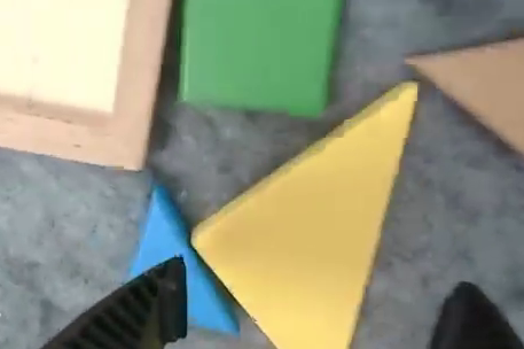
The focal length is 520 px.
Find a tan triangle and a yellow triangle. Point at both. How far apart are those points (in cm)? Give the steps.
Tan triangle: pixel (502, 91), depth ≈ 12.6 cm
Yellow triangle: pixel (307, 249), depth ≈ 13.8 cm
Difference in the image plane ≈ 6.0 cm
Depth difference = 13.8 - 12.6 = 1.2 cm
Total distance = sqrt(difference in the image plane^2 + depth difference^2) = sqrt(6.0^2 + 1.2^2) = 6.1 cm
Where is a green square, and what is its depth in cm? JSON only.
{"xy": [262, 26], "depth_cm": 12.1}
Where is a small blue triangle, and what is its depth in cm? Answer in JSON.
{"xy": [164, 241], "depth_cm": 13.9}
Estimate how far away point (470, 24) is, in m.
0.128
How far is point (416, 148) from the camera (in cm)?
13.8
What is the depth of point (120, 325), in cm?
10.1
